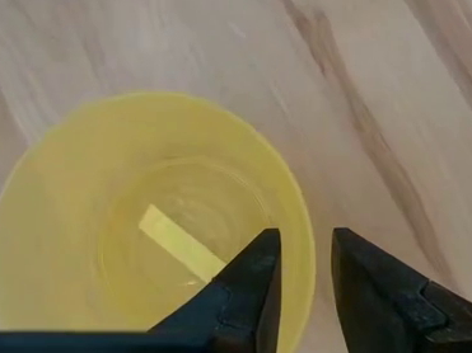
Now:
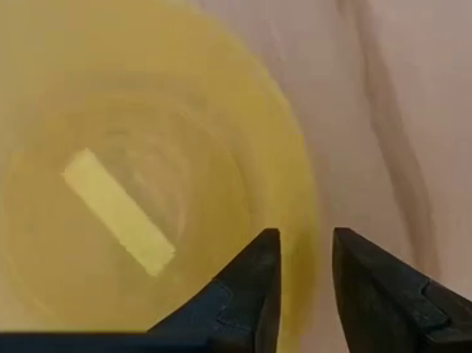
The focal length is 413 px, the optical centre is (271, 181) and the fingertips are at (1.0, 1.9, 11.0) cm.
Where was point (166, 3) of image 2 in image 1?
[198, 103]
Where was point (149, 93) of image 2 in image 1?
[195, 163]
